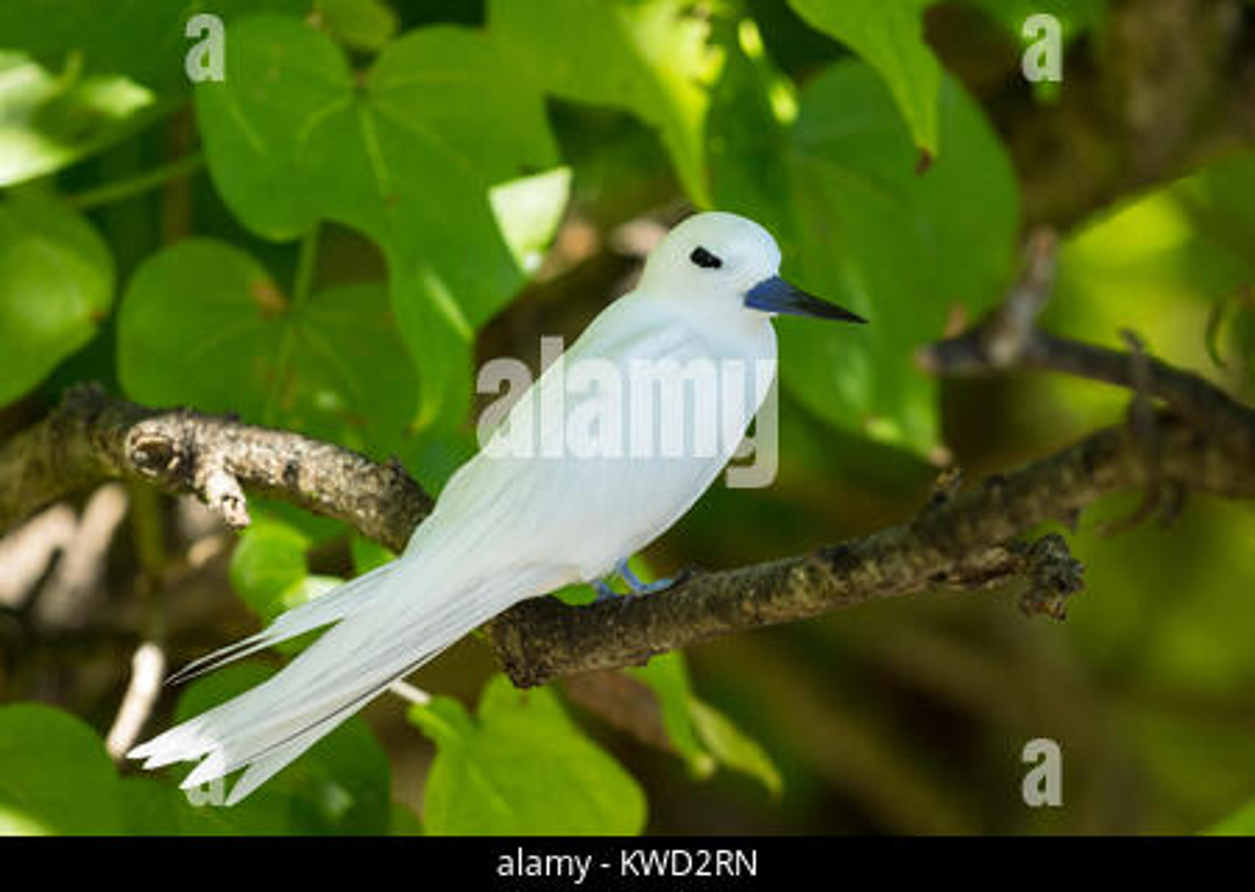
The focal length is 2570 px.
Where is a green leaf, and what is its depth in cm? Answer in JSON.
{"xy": [386, 168], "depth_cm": 89.3}
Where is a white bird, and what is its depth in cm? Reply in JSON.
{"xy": [520, 508], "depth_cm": 73.6}
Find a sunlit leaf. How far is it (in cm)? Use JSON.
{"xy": [879, 243], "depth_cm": 102.5}
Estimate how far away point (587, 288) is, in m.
1.246
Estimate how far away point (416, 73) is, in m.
0.919
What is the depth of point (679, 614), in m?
0.707
